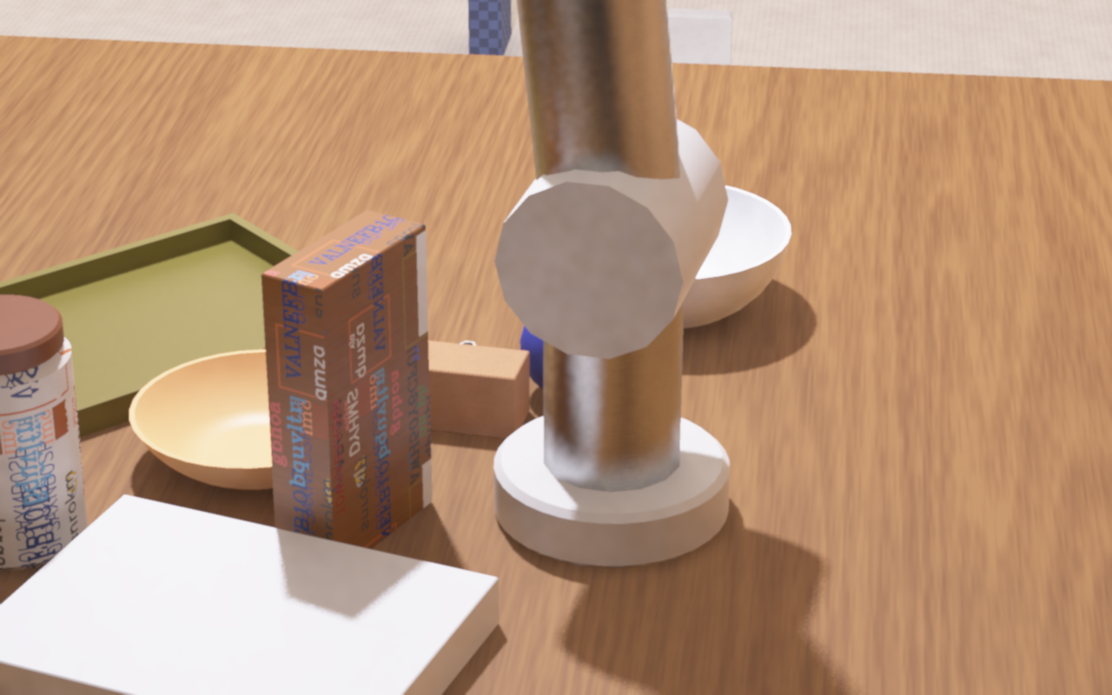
What distance separates point (x=70, y=687) from the camera? Tell me briefly. Looking through the camera, point (x=70, y=687) is about 1.30m away.
Range to the box at pixel (x=350, y=381)? Answer in a sentence. From the lens, the box at pixel (x=350, y=381) is about 1.40m away.
What is the depth value of point (x=34, y=609)? Tell me briefly. The photo places point (x=34, y=609) at a depth of 1.35m.
